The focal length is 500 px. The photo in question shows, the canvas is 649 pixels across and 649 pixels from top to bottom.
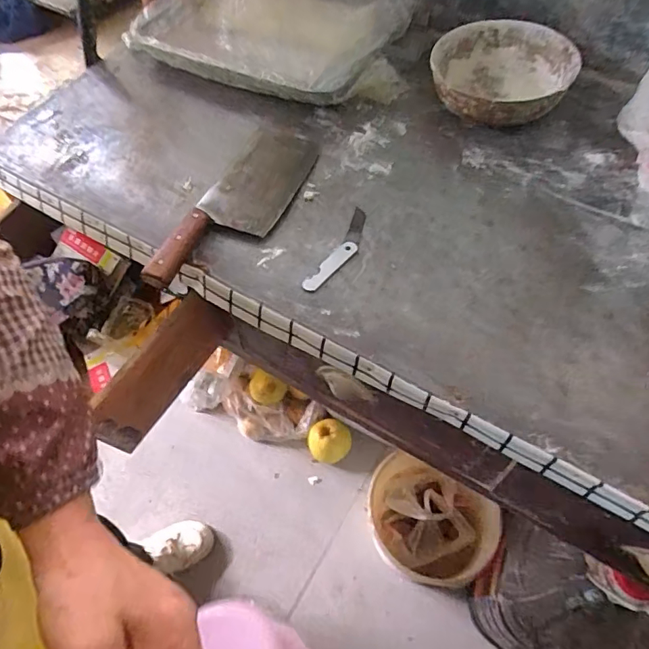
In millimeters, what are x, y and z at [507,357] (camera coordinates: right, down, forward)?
(189, 34, 512)

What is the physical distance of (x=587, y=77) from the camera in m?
0.766

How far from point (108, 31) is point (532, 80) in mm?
692

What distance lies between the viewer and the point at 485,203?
0.625 meters

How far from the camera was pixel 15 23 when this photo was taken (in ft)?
2.952

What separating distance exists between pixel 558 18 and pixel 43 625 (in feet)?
3.129

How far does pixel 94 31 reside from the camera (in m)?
0.831

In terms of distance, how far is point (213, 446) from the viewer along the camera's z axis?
4.388 ft

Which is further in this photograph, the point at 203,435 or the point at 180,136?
the point at 203,435

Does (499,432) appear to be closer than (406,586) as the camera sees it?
Yes

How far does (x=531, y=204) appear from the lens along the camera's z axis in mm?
623

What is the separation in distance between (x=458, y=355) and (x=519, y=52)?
1.708ft

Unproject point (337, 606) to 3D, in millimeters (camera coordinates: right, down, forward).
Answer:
(28, 634, 1116)

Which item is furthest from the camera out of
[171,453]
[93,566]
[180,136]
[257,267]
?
[171,453]

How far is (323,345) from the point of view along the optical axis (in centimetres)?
53.4

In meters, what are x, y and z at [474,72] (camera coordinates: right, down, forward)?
(0.228, -0.381, 0.752)

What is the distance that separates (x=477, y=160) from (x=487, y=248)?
15.1 cm

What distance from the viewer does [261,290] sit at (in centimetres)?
56.2

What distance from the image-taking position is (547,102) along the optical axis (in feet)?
2.131

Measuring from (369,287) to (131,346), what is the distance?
0.371 meters

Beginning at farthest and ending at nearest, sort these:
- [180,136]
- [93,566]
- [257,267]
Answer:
[180,136], [257,267], [93,566]

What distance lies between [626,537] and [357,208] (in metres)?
0.473

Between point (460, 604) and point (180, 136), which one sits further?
point (460, 604)
